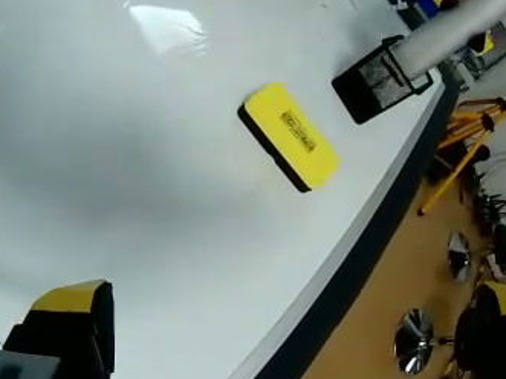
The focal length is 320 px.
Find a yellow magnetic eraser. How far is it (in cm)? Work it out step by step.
Position in the image: (272, 115)
Edge pixels: (255, 94), (324, 182)
Span in the image = √((324 − 255)² + (182 − 94)²) = 112 px
Physical span ≈ 10.9 cm
Depth = focal length × physical span / span in the image = 320 × 10.9 / 112 = 31.1 cm
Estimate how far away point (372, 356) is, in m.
1.226
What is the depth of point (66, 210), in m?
0.185
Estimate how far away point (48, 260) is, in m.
0.163
